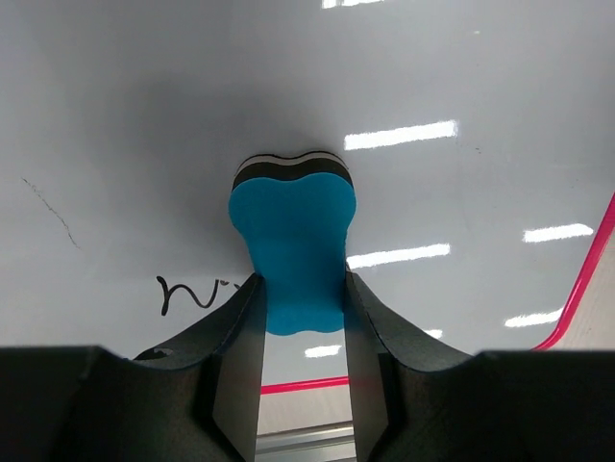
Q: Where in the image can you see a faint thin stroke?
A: column 51, row 210
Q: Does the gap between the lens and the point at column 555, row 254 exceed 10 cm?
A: yes
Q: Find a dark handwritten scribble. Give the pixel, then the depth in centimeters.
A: column 197, row 292, 15.9 cm
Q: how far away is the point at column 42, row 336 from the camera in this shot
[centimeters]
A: 17.2
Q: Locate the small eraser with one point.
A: column 293, row 242
